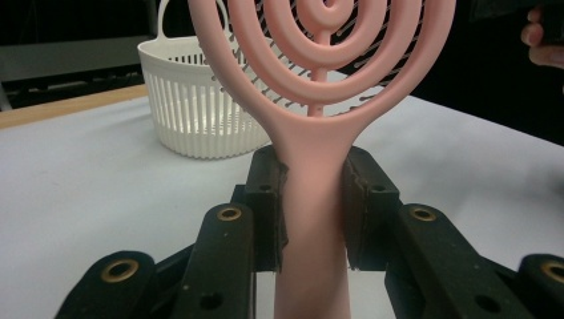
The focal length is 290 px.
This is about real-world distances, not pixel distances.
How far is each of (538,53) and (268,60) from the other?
29.6 centimetres

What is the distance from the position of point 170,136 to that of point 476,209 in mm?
318

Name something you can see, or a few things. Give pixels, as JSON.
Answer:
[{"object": "pink stem", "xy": [313, 200]}]

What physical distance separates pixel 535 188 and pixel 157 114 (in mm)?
427

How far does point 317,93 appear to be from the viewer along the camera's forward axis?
7.6 cm

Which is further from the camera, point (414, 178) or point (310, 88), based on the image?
point (414, 178)

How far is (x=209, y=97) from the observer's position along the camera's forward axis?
0.858 ft

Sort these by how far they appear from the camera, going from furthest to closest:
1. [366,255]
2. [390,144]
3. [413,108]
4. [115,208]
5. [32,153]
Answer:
1. [413,108]
2. [390,144]
3. [32,153]
4. [115,208]
5. [366,255]

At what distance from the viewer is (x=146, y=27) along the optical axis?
5.727 feet

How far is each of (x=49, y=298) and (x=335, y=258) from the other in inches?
7.30

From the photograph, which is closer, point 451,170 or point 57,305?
point 57,305

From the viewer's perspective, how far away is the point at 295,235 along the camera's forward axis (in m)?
0.087

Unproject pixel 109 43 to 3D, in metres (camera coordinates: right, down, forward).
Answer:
(-0.950, -0.644, 1.579)

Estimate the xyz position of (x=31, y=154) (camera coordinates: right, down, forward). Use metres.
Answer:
(-0.247, -0.005, 0.282)

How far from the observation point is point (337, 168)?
0.081 m

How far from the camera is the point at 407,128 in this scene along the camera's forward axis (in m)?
0.427

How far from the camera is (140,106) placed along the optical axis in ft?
1.293

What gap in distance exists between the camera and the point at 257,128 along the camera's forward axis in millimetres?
310
